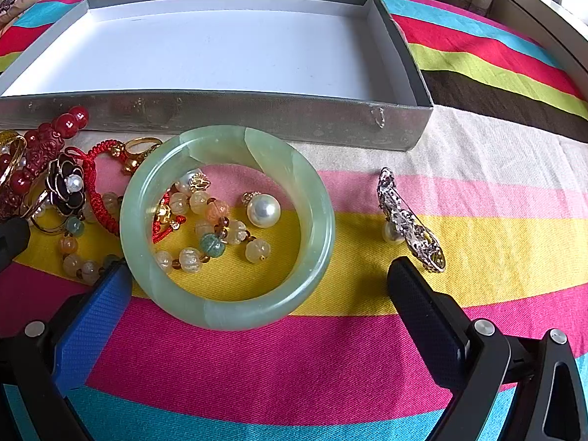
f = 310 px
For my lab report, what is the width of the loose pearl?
14 millimetres.
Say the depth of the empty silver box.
145 millimetres.
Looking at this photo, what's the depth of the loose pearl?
120 millimetres.
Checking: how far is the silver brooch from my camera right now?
111 millimetres.
